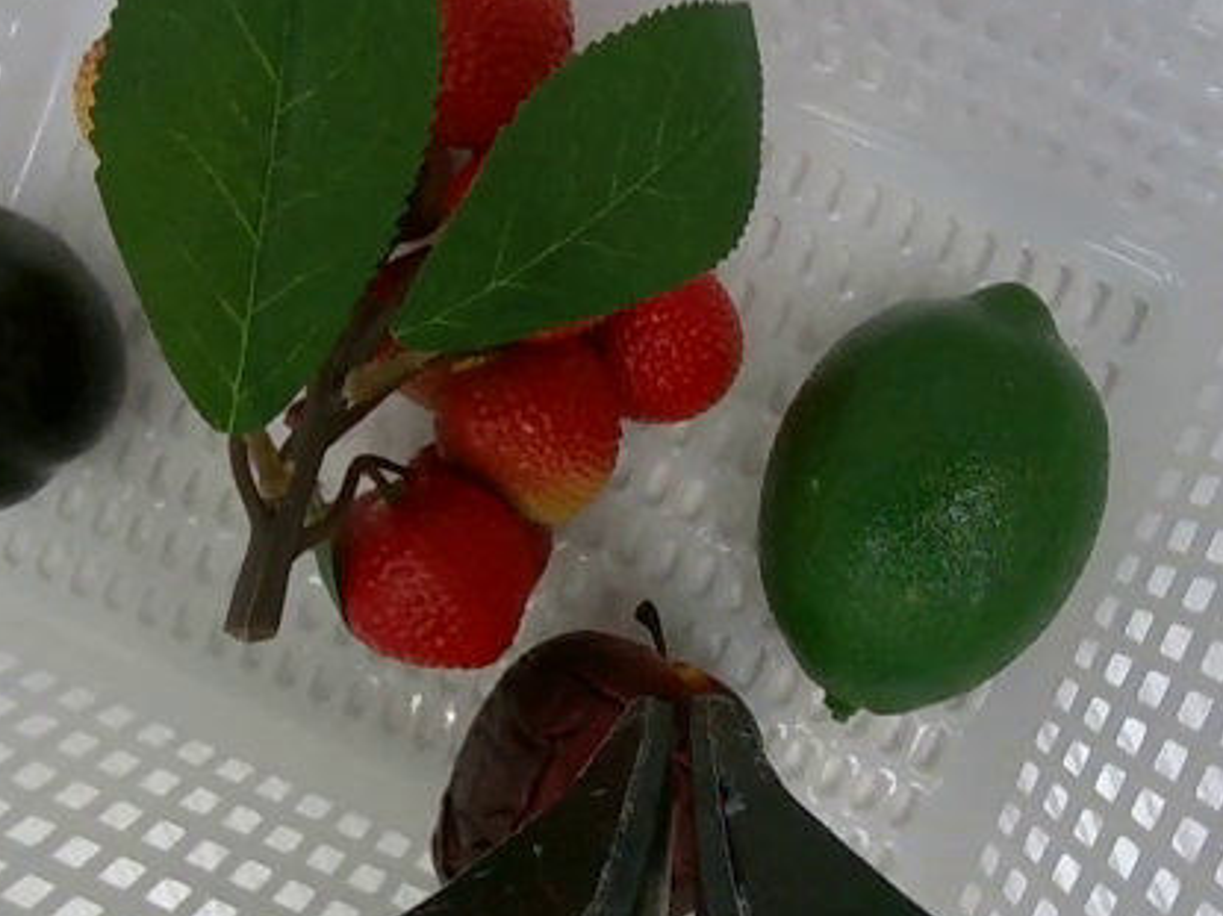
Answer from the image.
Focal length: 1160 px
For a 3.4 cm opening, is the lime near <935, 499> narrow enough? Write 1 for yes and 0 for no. 0
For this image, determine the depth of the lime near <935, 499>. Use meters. 0.211 m.
